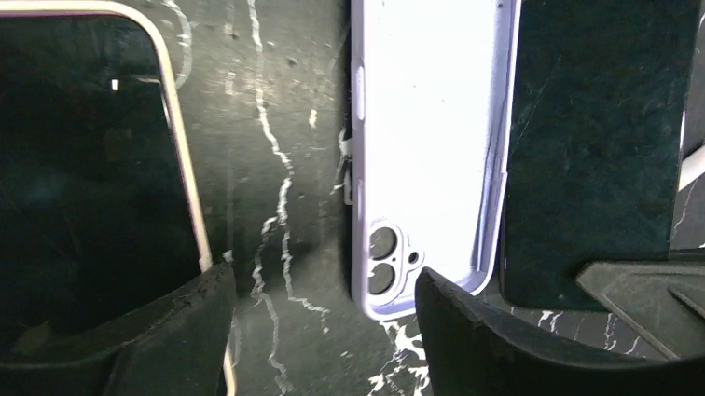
How far to the left or right of where the gripper is pointing is the lilac phone case at (434, 47)?
right by 46 millimeters
